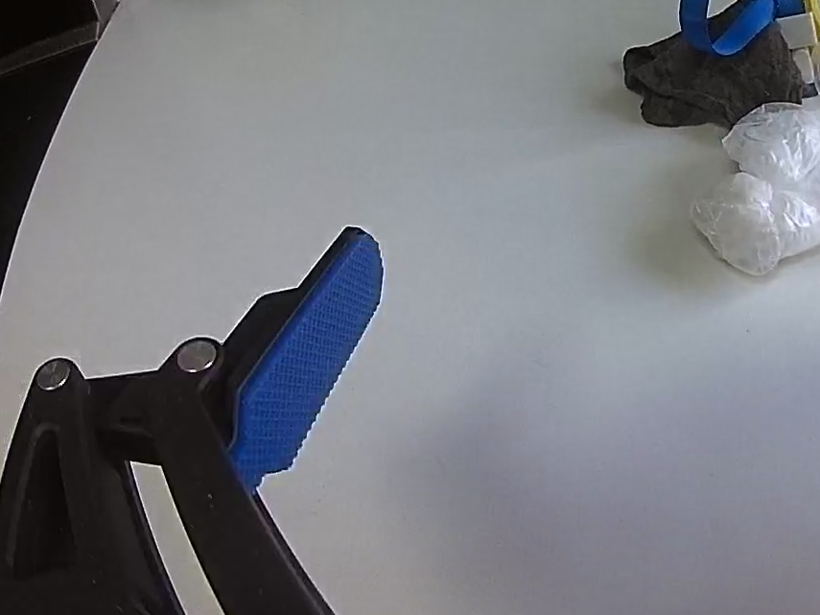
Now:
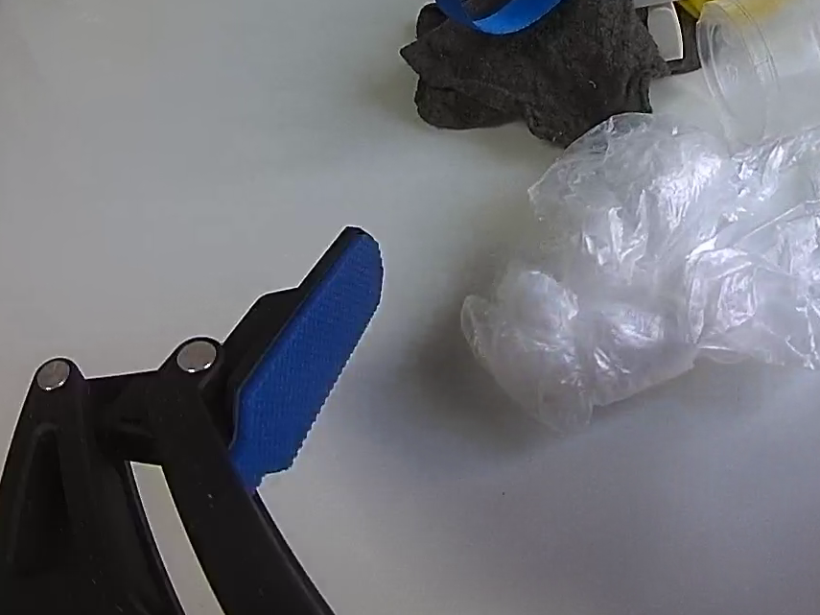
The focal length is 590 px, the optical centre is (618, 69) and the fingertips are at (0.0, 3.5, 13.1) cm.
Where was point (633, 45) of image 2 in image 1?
[791, 69]
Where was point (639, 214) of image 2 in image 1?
[796, 144]
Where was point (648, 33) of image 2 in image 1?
[796, 64]
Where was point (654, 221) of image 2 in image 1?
[804, 149]
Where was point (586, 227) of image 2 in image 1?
[769, 150]
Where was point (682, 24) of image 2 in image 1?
[808, 62]
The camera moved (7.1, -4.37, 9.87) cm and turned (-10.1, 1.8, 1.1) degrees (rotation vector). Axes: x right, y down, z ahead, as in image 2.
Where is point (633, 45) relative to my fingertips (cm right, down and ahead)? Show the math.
In image 1: (791, 69)
Lens distortion: small
Without the rotation = (791, 69) rotated by (10.1, -1.8, -1.1) degrees = (773, -39)
Disparity in x = 773 − 633 = 140 px
Pixels from centre = 773 − 618 = 155 px
Depth = (focal length × move right − pixels from centre × move ahead) ÷ disparity = (590 × 7.1 − 155 × 9.87) ÷ 140 = (4189 − 1529.85) ÷ 140 = 2659.15 ÷ 140 = 19.0 cm
Right of the camera = (x − centre x) × depth ÷ focal length = (633 − 618) × 19.0 ÷ 590 = 0.5 cm
Down from the camera = (y − centre y) × depth ÷ focal length = (45 − 69) × 19.0 ÷ 590 = -0.8 cm
Offset = (right, down, depth) − fingertips = (0.5, -0.8, 19.0) − (0.0, 3.5, 13.1) = (0.5, -4.3, 5.9) cm
Would closing now pinch that exact spot? no
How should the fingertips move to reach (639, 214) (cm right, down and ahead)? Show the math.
In image 1: (796, 144)
Lens distortion: small
Without the rotation = (796, 144) rotated by (10.1, -1.8, -1.1) degrees = (775, 36)
Disparity in y = 36 − 214 = -178 px
Pixels from centre = 36 − 69 = -33 px
Depth = (focal length × move down − pixels from centre × move ahead) ÷ disparity = (590 × (-4.37) − (-33) × 9.87) ÷ (-178) = (-2578.3 − (-325.71)) ÷ (-178) = -2252.59 ÷ (-178) = 12.7 cm
Right of the camera = (x − centre x) × depth ÷ focal length = (639 − 618) × 12.7 ÷ 590 = 0.5 cm
Down from the camera = (y − centre y) × depth ÷ focal length = (214 − 69) × 12.7 ÷ 590 = 3.1 cm
Offset = (right, down, depth) − fingertips = (0.5, 3.1, 12.7) − (0.0, 3.5, 13.1) = (0.5, -0.4, -0.4) cm
Would closing now pinch that exact spot? yes
